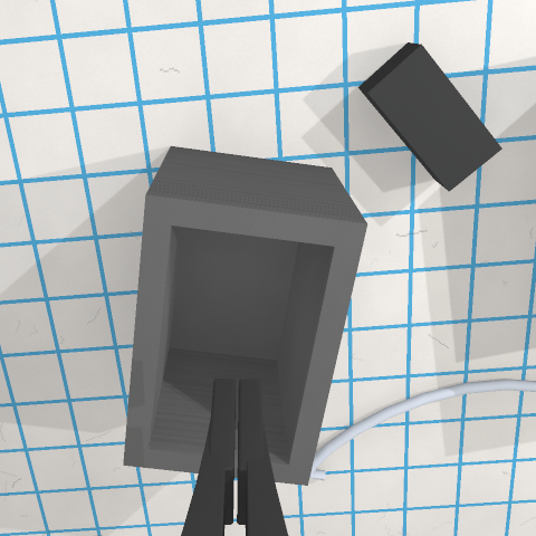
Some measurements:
If the gripper moves 20 centimeters in the direction it points, is it still short of the block, or not?
No.
Quick one: lateral offset from the jaws to the block? (Unit: cm) No need to be exact. Number only. Count left as positive.
-7
Before grasping point (327, 40), what lateral and vertical alignment move is needed? (Unit: cm) No need to be exact. Number only. Use signs: + is left and down.
-3, -9
